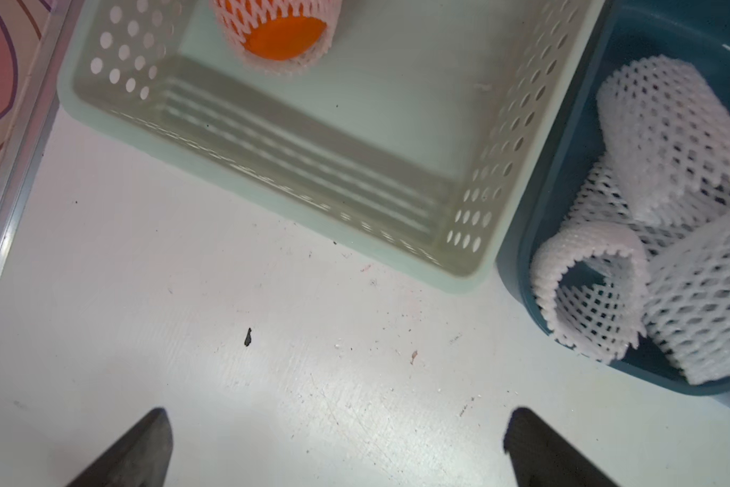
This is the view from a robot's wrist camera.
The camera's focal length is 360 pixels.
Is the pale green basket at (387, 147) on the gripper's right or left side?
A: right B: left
A: right
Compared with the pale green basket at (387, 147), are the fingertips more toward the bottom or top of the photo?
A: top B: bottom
B: bottom
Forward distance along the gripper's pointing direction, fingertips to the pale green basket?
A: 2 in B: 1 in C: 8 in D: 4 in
C: 8 in
